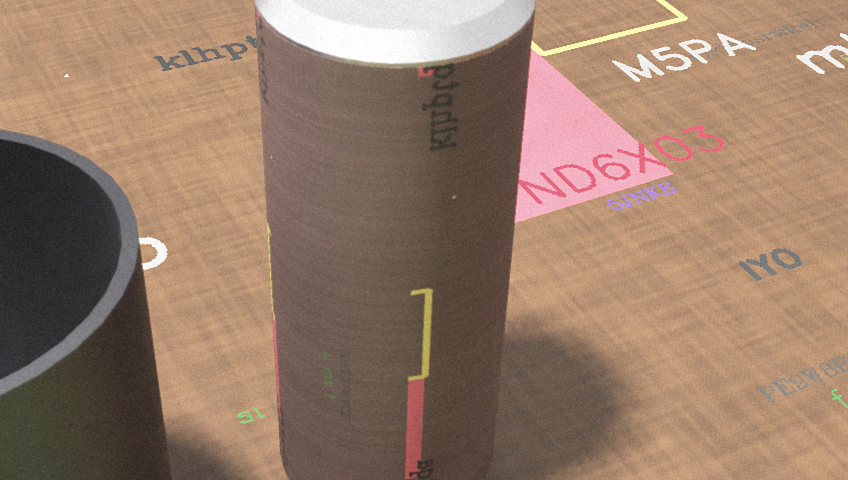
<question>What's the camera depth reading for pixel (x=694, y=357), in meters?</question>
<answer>approximately 0.358 metres</answer>
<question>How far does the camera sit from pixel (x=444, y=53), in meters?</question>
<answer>approximately 0.226 metres</answer>
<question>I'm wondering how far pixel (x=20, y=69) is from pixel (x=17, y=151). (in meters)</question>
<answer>approximately 0.219 metres</answer>
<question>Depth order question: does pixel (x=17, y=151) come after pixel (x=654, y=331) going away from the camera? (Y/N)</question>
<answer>N</answer>
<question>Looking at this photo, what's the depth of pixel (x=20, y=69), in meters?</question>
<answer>approximately 0.464 metres</answer>
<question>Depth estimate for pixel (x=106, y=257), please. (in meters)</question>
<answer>approximately 0.260 metres</answer>
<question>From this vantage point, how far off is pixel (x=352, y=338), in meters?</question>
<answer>approximately 0.266 metres</answer>
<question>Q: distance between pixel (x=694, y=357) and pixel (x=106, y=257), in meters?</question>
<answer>approximately 0.172 metres</answer>
